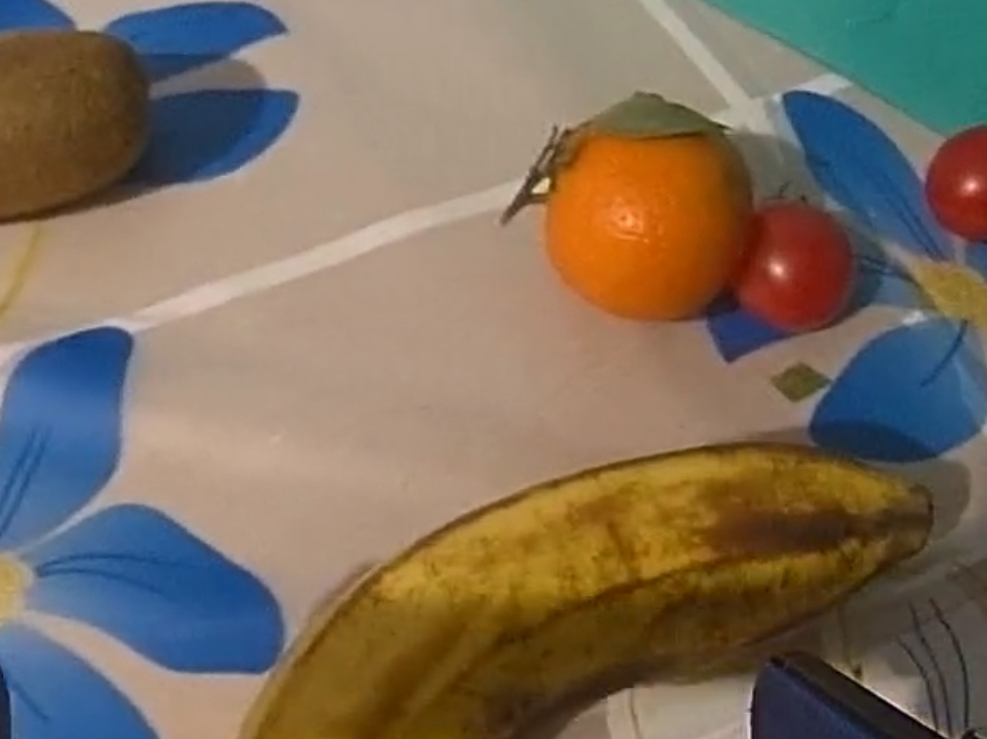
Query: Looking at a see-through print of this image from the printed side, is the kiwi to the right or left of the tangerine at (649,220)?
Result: Left
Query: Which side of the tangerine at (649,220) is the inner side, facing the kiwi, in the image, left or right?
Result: Left
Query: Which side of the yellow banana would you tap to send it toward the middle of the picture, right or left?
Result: Right
